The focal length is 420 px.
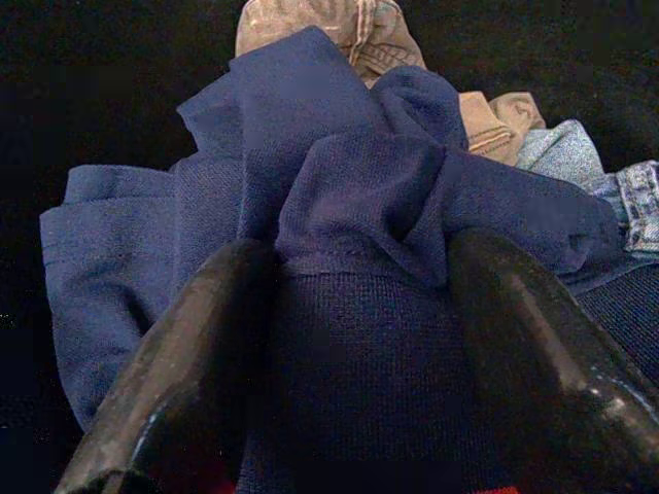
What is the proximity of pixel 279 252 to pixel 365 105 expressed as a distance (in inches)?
2.13

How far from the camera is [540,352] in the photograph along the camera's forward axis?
0.201 ft

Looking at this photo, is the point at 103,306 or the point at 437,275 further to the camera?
the point at 103,306

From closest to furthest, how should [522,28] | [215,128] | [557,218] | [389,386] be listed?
[389,386]
[557,218]
[215,128]
[522,28]

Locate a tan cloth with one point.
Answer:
(330, 27)

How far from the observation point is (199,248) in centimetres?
11.0

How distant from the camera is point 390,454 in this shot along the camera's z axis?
8.3 centimetres

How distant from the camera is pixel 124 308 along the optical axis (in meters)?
0.118

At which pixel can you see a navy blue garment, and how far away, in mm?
(350, 175), 99 mm

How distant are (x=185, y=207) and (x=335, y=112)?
0.164 ft

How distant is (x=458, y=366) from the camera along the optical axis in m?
0.088

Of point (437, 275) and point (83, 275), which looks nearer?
point (437, 275)

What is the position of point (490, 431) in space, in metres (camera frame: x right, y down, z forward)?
(0.030, 0.036, 0.078)

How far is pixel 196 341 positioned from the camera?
0.062m

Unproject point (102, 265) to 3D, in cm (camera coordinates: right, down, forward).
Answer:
(-6.7, 0.7, 12.2)

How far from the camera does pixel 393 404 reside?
86 mm

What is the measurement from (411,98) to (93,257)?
0.111 m

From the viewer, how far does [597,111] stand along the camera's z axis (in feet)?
0.626
